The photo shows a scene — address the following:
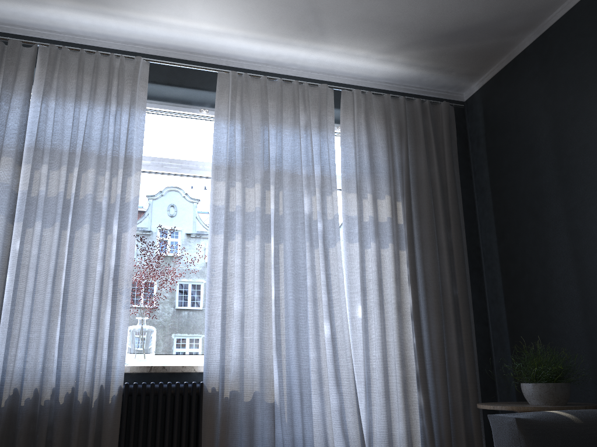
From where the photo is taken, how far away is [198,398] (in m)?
3.02

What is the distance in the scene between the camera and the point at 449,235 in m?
3.69

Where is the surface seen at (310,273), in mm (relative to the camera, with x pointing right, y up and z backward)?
(76, -264, -3280)

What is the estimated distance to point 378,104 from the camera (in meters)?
3.82

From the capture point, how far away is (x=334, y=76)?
3.96 meters

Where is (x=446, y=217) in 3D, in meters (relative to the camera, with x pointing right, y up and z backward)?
(1.07, 0.10, -3.73)

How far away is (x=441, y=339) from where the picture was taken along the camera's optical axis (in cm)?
338

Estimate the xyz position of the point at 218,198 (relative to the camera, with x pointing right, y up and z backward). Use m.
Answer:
(-0.51, 0.21, -3.27)

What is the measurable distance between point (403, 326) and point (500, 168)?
1.40 meters

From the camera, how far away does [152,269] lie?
3228mm

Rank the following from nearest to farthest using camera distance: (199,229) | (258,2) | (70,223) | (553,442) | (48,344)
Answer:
(553,442)
(48,344)
(70,223)
(258,2)
(199,229)

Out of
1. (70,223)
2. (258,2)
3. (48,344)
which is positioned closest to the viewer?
(48,344)

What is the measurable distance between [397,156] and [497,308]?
131cm

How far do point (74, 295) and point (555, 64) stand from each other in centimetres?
325

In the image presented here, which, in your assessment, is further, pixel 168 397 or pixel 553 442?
pixel 168 397

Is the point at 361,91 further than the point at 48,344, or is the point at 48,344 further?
the point at 361,91

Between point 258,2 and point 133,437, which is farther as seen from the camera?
point 258,2

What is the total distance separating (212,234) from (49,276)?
0.94 m

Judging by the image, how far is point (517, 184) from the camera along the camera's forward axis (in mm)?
3579

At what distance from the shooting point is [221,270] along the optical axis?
315 centimetres

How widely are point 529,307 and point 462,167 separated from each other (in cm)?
124

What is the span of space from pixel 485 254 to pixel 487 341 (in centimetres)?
65

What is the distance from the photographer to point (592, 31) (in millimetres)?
3036
